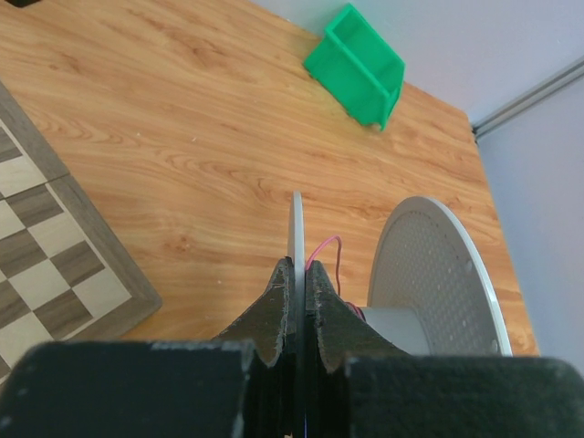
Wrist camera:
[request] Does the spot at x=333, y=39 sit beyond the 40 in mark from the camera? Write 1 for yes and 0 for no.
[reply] 0
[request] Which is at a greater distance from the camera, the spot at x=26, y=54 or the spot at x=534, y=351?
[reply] spot at x=534, y=351
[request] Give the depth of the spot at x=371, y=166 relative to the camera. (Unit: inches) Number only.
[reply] 25.7
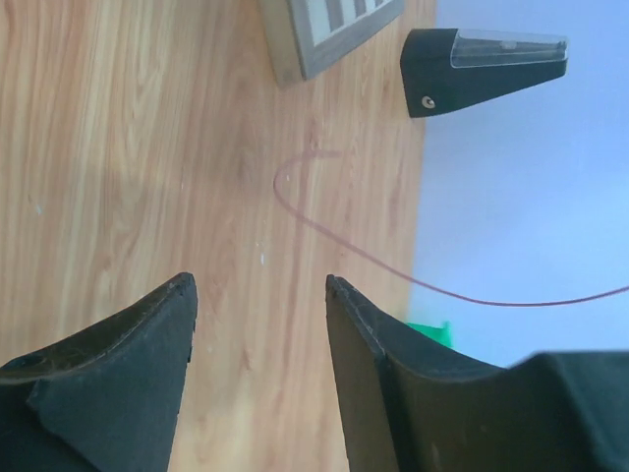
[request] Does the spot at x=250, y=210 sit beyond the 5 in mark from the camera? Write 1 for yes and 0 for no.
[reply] 1
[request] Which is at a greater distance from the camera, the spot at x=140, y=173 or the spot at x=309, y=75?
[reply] spot at x=309, y=75
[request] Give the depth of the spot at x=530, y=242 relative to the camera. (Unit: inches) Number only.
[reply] 27.1
